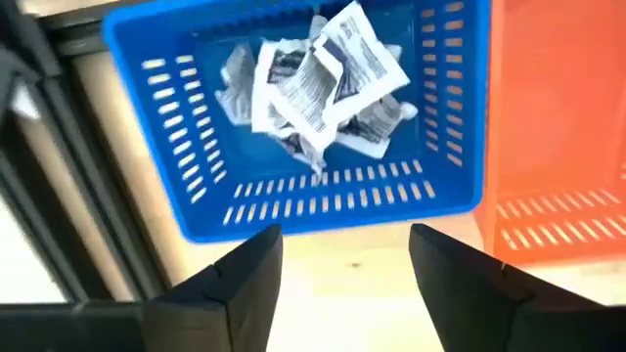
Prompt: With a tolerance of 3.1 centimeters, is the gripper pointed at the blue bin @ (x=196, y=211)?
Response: nope

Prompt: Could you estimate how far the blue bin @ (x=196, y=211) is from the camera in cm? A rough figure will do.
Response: 17

